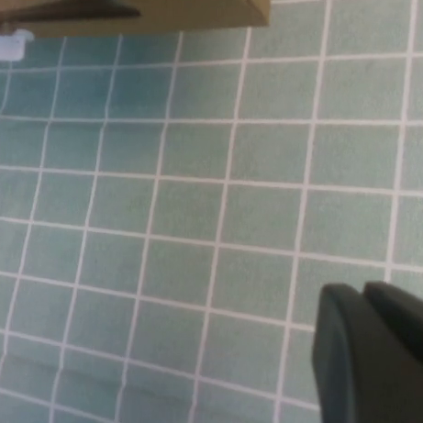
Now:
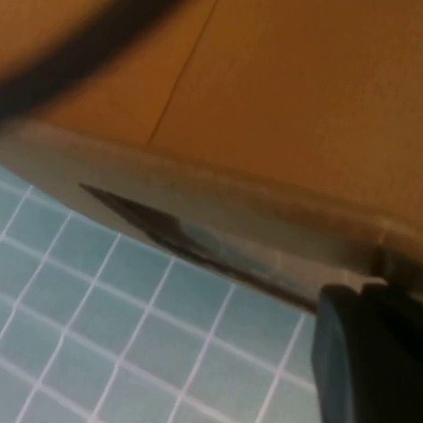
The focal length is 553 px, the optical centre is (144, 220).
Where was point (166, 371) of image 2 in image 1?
out of view
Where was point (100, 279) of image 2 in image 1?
out of view
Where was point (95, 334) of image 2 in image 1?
out of view
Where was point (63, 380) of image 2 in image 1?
out of view
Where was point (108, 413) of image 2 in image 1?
out of view
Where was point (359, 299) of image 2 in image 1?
on the gripper
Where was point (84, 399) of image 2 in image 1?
out of view
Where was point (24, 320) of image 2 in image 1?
out of view
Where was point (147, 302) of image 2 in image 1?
out of view
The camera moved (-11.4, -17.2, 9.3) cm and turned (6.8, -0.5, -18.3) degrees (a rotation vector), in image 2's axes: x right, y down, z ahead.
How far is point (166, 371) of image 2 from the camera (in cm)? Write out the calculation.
In image 1: out of view, so can't triangulate
Depth by eye ≈ 37.2 cm
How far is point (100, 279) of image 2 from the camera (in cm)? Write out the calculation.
In image 1: out of view, so can't triangulate
Depth by eye ≈ 41.9 cm
